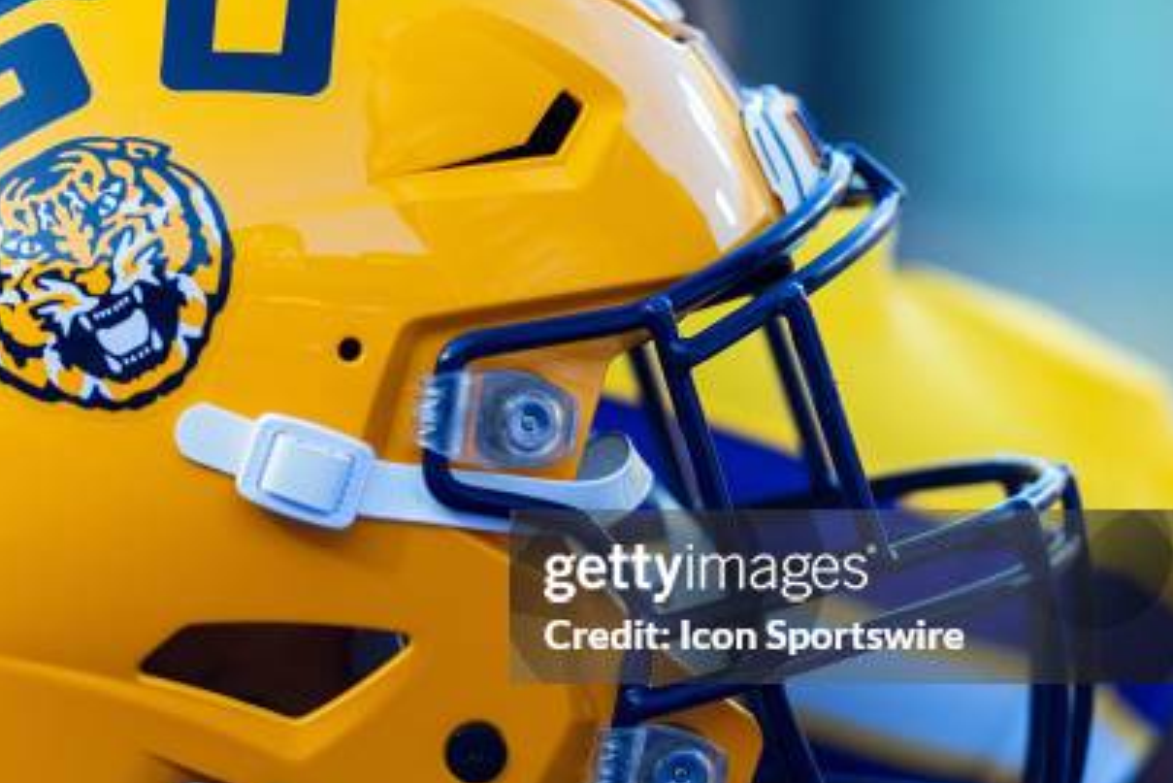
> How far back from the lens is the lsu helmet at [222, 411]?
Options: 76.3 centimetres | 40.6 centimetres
76.3 centimetres
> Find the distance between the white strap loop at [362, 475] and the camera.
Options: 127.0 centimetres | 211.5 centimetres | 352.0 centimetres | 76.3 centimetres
76.3 centimetres
